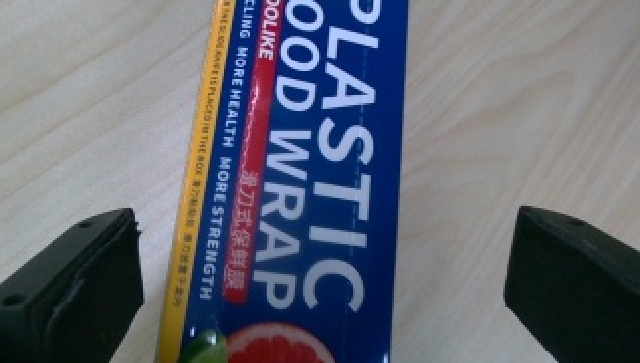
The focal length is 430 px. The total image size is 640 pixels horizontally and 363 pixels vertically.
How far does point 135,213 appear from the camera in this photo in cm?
13.7

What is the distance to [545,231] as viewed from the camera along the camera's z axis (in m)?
0.09

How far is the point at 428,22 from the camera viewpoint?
190 mm

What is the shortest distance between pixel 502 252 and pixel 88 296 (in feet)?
0.49

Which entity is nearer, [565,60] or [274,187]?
[274,187]

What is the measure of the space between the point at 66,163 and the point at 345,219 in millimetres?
97

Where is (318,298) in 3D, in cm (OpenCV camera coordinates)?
(-0.1, 2.6, 9.3)

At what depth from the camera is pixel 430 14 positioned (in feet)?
0.63

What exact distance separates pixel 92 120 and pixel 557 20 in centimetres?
20.6

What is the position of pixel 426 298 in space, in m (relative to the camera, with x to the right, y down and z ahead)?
(0.038, 0.043, 0.158)

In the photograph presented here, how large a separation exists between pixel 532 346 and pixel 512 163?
0.234 feet

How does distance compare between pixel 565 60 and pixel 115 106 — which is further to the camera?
pixel 565 60

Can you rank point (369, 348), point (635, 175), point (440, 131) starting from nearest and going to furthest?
point (369, 348), point (440, 131), point (635, 175)

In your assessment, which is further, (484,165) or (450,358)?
(484,165)

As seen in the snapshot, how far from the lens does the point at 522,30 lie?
203 mm

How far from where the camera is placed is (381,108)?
0.11 metres

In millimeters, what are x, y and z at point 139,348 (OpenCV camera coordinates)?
(-56, 52, 127)

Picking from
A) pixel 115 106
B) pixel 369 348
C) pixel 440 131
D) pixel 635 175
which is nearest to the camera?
pixel 369 348

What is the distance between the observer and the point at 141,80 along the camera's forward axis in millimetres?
149

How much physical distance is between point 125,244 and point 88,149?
7.1cm

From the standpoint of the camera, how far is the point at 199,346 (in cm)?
8.4

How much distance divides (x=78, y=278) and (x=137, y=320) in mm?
72

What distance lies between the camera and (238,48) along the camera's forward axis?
0.10 m
